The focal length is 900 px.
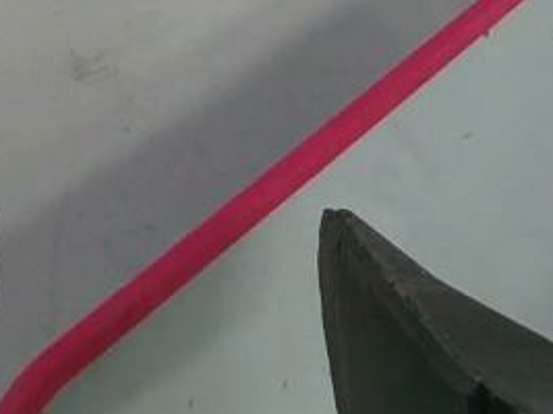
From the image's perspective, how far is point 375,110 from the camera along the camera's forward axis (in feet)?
0.66

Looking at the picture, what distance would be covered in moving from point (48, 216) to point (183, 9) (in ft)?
0.34

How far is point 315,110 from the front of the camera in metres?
0.40

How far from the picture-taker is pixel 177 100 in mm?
364

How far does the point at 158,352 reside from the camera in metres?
0.18

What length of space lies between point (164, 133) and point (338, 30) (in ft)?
0.33

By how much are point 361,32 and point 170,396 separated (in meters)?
0.26

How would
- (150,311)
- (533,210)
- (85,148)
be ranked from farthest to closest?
(85,148) > (533,210) > (150,311)

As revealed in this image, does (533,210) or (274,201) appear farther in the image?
(533,210)

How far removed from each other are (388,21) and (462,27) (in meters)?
0.21

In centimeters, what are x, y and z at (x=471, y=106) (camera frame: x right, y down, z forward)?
(4.8, -2.6, 23.1)

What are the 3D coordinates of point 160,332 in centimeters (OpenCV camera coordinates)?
(-2.3, 2.4, 17.6)

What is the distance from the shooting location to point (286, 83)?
391 millimetres

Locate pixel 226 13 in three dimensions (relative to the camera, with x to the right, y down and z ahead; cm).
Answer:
(-2.2, -8.3, 37.7)

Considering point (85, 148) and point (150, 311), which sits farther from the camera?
point (85, 148)

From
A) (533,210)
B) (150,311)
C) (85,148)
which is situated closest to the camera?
(150,311)

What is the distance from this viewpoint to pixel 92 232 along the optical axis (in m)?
0.34

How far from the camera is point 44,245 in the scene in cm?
33.4

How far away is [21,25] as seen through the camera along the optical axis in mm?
330

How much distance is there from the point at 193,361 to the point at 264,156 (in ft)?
0.68

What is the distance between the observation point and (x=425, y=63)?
210mm

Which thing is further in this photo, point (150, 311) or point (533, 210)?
point (533, 210)

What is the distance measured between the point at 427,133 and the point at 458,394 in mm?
148
